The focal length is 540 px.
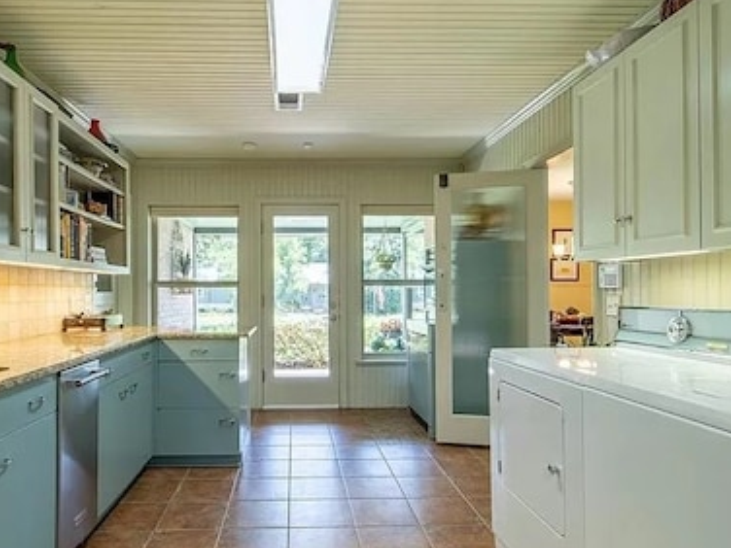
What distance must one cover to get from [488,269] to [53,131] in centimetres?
302

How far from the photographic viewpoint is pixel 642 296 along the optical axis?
2645 millimetres

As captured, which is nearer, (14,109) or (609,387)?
(609,387)

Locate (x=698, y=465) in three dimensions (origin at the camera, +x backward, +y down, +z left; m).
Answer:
(-1.27, 0.42, -0.72)

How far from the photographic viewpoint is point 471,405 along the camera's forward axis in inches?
161

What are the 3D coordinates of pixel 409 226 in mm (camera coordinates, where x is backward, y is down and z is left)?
(-5409, -467, -400)

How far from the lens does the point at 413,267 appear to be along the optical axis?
5.39 meters

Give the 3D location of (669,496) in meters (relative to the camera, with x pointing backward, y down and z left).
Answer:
(-1.36, 0.53, -0.71)

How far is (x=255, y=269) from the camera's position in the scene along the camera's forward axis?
5.11m

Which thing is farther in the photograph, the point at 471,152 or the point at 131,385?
the point at 471,152

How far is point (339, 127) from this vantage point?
13.9 feet

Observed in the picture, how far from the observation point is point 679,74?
1955 mm

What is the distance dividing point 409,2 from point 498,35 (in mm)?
615

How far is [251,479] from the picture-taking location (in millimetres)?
3250

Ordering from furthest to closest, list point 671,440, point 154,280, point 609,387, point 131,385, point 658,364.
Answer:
point 154,280 → point 131,385 → point 658,364 → point 609,387 → point 671,440

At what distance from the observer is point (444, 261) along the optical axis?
4107mm

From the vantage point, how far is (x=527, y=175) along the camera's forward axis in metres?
3.95

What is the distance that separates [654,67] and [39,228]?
2791mm

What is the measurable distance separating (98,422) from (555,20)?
2.90 m

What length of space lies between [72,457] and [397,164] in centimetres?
397

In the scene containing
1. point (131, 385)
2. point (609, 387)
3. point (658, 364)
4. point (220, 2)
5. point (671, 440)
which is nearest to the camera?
point (671, 440)

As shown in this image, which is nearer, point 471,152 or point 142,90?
point 142,90

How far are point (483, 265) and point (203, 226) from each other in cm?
268
